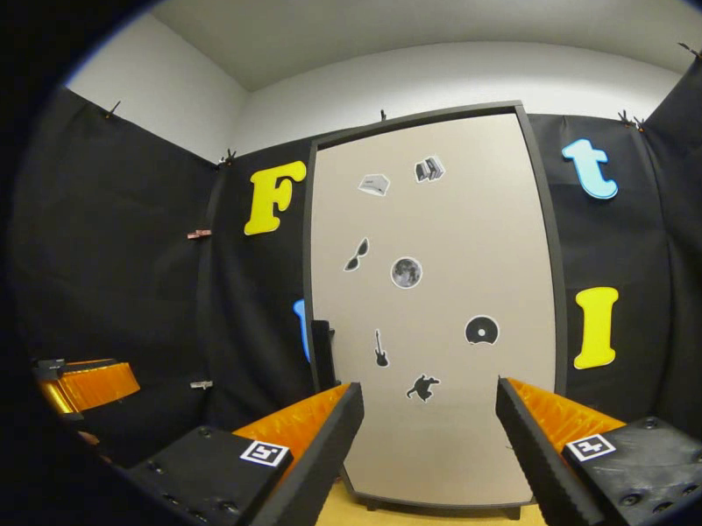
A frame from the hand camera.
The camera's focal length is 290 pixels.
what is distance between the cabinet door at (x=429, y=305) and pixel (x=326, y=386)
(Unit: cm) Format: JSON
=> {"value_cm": 20.6}
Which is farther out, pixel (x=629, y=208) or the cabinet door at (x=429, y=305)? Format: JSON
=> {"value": "pixel (x=629, y=208)"}
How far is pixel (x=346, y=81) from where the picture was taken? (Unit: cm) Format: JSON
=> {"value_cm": 149.0}
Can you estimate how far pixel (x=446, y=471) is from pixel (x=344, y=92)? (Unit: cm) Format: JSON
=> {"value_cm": 195.8}
